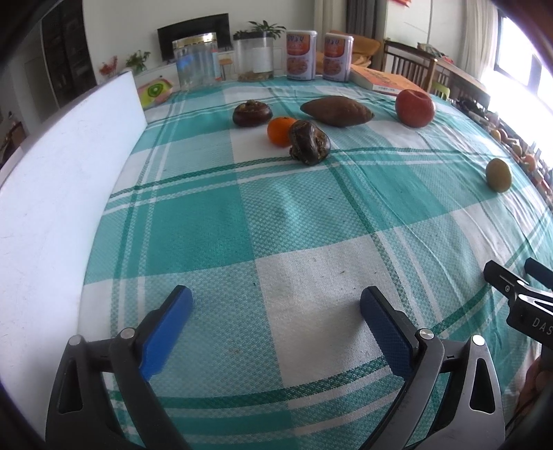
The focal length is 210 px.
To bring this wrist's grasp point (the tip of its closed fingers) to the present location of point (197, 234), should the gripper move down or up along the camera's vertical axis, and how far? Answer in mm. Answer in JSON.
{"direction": "up", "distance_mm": 31}

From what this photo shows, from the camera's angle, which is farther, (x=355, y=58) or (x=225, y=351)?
(x=355, y=58)

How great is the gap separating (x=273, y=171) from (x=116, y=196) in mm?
155

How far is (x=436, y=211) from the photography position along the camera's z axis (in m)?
0.149

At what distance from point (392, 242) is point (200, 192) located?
15.0 centimetres

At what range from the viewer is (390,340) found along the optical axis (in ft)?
0.234

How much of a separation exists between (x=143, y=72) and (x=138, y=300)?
114.93 inches

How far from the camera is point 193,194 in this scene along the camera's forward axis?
16.3 centimetres

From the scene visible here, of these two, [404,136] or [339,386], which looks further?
[404,136]

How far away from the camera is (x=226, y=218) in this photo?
14.7cm

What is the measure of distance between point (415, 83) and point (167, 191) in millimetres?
2266

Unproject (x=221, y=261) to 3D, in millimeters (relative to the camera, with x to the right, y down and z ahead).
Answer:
(-32, 20, 126)

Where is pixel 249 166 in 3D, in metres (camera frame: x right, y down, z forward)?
(-0.021, -0.055, 0.182)

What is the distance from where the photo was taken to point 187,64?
0.304m

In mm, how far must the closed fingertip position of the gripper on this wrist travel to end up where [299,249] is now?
27

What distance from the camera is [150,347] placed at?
2.42 inches

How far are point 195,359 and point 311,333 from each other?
6.2 cm

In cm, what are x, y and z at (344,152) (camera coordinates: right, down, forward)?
(7.1, -7.7, 19.5)

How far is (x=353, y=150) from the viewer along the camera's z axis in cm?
19.7

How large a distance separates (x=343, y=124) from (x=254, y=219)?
0.557 feet

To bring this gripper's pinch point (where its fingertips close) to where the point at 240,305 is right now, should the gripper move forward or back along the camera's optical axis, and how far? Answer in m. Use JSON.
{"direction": "back", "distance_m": 0.021}

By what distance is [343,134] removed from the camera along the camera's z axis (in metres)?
0.220

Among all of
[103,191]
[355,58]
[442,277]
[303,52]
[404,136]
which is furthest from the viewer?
[355,58]

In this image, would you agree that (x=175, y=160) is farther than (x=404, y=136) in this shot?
No

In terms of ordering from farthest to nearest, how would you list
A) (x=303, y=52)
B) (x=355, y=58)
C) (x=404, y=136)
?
(x=355, y=58), (x=303, y=52), (x=404, y=136)

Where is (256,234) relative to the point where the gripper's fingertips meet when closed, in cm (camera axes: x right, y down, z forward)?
(-1.1, -3.1, 0.8)

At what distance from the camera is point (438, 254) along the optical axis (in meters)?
0.124
